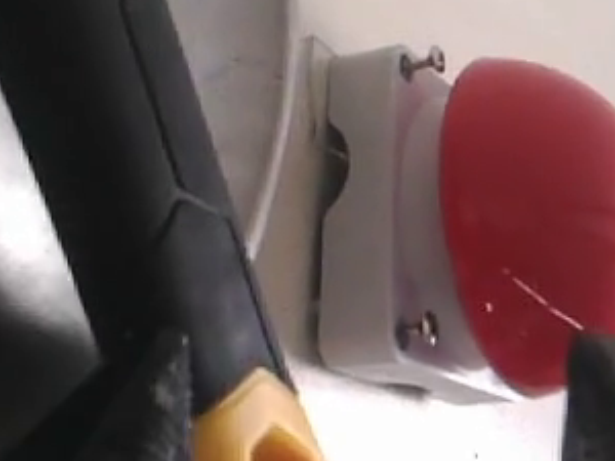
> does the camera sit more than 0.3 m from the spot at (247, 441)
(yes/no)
No
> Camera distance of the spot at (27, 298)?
0.169 m
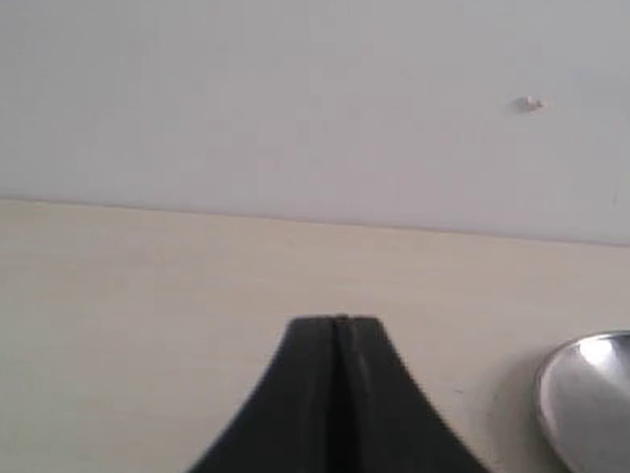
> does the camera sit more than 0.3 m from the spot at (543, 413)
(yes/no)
Yes
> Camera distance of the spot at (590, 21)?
0.612 m
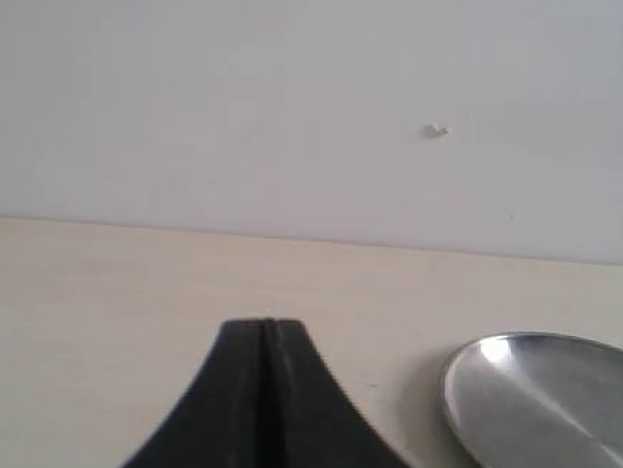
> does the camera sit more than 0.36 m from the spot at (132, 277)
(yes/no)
Yes
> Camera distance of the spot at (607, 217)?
0.715 m
